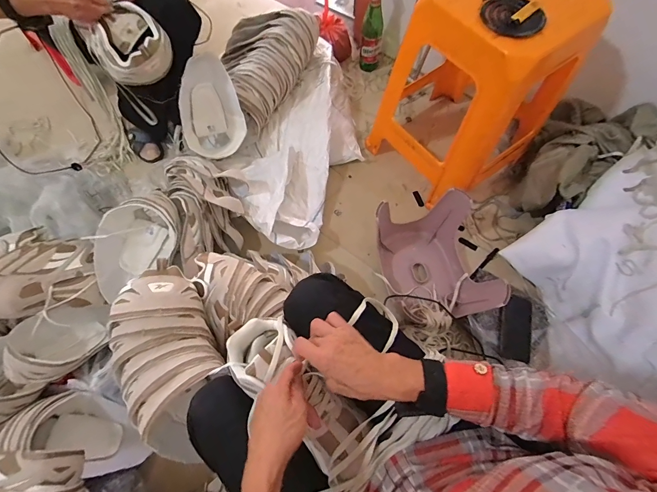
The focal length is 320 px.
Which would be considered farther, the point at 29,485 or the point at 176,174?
the point at 176,174

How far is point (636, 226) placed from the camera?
805mm

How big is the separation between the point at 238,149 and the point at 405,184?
1.807 feet

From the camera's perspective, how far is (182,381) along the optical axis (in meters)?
0.512

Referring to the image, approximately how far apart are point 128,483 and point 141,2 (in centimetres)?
111.4

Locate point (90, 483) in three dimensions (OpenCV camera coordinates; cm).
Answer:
(-49.9, 49.8, 65.8)

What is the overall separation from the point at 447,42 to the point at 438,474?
2.473 feet

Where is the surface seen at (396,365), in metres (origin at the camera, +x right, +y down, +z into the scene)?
(0.080, 0.143, 0.384)

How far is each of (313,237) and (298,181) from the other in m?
0.224

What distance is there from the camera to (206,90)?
0.869m

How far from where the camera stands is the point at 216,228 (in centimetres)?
87.8

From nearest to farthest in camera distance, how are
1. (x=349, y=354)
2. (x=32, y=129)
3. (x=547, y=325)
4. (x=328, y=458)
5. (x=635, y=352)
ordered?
(x=349, y=354), (x=328, y=458), (x=635, y=352), (x=547, y=325), (x=32, y=129)

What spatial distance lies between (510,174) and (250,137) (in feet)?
2.790

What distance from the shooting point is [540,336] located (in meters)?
0.855

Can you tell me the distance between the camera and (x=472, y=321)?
0.831 meters

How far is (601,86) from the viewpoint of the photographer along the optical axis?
103.7cm

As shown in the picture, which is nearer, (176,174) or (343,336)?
(343,336)

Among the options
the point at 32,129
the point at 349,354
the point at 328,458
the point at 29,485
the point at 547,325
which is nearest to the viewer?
the point at 349,354

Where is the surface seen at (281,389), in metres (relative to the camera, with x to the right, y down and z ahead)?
(-0.055, 0.165, 0.369)

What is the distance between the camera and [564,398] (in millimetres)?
324

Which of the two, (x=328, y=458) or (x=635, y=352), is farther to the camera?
(x=635, y=352)

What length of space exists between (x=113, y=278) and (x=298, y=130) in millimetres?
667

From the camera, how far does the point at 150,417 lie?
0.488 metres
